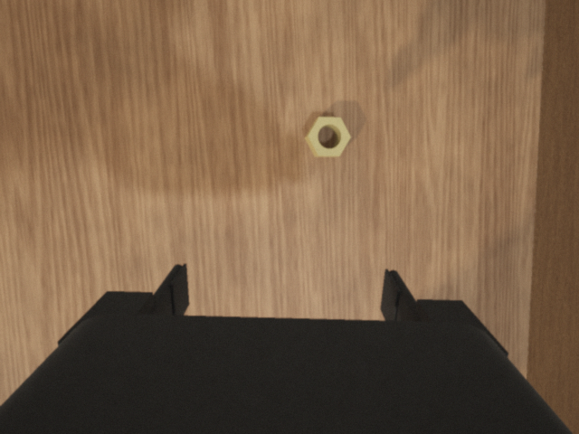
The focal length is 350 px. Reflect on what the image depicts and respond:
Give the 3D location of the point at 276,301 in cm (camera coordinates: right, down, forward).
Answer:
(-1.0, 6.3, 26.0)

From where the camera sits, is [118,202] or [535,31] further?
[535,31]

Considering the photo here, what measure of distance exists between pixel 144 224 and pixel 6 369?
13.8 centimetres

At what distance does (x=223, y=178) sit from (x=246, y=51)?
87 millimetres

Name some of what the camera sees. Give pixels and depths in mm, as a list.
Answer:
- nut [338, 133]: 242 mm

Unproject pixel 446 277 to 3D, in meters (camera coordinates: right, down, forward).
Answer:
(0.123, 0.047, 0.274)

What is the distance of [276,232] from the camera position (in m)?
0.254

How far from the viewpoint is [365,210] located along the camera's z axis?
26.0 centimetres

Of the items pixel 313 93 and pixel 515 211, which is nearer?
pixel 313 93

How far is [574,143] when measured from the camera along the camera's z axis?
1243 millimetres

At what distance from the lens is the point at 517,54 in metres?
0.260

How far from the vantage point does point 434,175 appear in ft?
0.865

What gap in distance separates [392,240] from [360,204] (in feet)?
0.122

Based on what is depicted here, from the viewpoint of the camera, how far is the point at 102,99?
23.0 centimetres

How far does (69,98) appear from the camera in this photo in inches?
8.96

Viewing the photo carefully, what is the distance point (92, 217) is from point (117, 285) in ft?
0.163

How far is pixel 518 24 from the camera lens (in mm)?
258
